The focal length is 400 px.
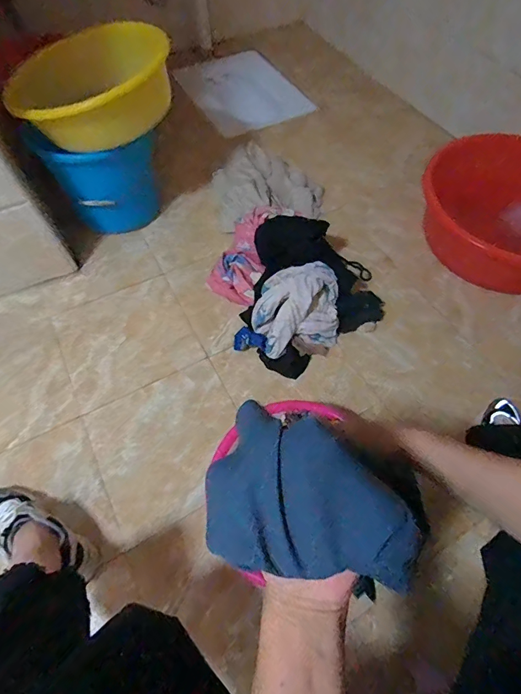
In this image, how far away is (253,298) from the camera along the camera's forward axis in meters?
0.989

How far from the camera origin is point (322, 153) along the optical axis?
54.27 inches

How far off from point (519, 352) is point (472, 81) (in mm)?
1011

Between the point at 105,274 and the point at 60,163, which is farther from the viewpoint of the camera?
the point at 105,274

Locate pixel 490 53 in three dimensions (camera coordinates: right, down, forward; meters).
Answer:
(0.734, -0.940, 1.177)

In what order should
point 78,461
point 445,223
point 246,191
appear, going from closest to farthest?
1. point 78,461
2. point 445,223
3. point 246,191

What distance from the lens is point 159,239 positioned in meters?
1.176

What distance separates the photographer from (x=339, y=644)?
284 millimetres

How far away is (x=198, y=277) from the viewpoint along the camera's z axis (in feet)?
3.573

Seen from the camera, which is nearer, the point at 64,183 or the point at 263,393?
the point at 263,393

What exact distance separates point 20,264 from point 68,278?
11.1 centimetres

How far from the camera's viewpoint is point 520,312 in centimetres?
101.2

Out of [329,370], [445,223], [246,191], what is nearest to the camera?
[329,370]

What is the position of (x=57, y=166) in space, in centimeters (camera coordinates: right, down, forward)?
(-49.1, -44.1, 98.2)

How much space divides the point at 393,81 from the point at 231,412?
5.173ft

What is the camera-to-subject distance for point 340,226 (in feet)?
3.859

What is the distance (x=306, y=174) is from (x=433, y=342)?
77.2 cm

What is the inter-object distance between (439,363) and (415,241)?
17.10 inches

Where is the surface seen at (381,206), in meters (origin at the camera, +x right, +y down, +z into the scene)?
(0.397, -0.459, 1.256)

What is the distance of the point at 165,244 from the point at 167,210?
7.56 inches

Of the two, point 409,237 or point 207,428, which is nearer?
point 207,428

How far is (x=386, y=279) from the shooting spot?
1099 mm

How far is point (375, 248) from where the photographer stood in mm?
1165
